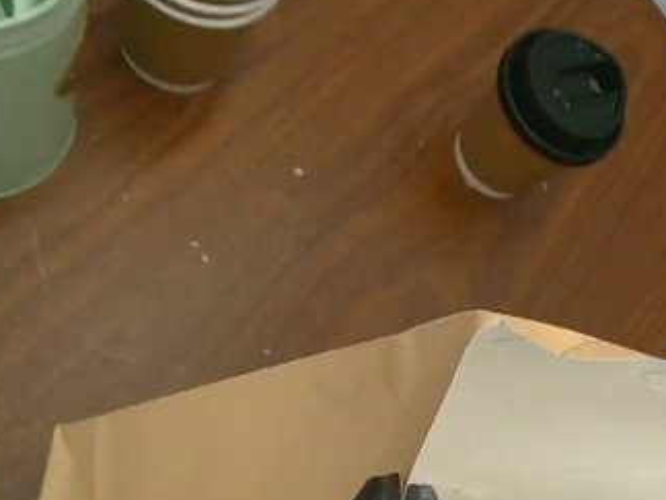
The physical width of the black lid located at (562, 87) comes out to 8.4 cm.
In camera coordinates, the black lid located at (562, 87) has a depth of 47.6 cm.
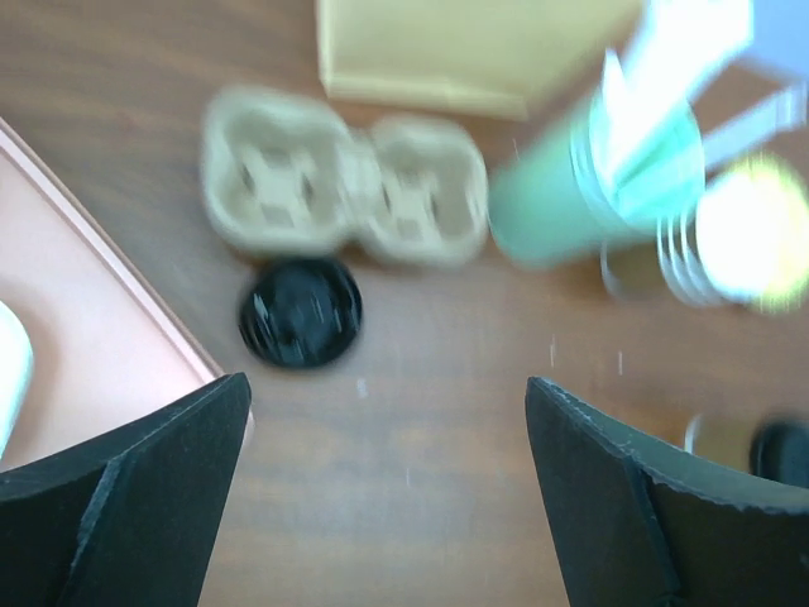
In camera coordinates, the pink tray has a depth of 35.5 cm.
